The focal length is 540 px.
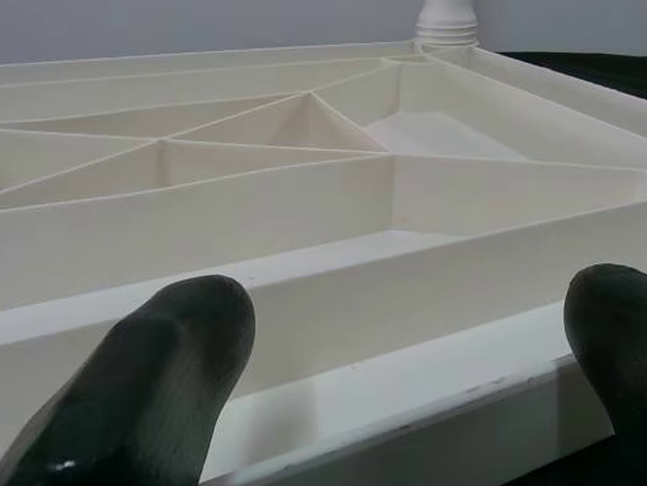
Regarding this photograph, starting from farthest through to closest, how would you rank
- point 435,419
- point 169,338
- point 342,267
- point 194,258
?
point 194,258 → point 342,267 → point 435,419 → point 169,338

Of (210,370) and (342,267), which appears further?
(342,267)

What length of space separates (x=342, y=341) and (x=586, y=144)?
0.17 meters

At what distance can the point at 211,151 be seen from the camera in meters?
0.22

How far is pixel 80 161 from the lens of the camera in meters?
0.23

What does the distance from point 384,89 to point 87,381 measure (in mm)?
333

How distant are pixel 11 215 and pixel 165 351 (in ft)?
0.37

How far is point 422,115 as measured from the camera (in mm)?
363

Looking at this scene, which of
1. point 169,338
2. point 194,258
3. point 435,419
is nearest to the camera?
point 169,338

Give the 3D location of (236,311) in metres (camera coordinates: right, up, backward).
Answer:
(-0.016, -0.012, -0.097)

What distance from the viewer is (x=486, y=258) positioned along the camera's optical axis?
5.88 inches

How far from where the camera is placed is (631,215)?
0.16 metres

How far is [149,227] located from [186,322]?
4.00 inches

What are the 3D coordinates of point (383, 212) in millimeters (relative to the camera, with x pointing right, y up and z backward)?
(23, 12, -208)

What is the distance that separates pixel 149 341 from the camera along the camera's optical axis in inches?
2.77

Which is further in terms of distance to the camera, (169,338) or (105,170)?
(105,170)

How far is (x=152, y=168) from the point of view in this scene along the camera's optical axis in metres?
0.21

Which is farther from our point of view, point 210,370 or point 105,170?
point 105,170

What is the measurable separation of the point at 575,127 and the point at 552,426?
7.37 inches

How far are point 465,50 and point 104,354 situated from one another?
0.42 meters

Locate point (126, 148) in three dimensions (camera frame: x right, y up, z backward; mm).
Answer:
(-78, 37, -219)

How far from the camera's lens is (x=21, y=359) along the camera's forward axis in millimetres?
115

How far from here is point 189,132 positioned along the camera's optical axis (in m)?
0.23
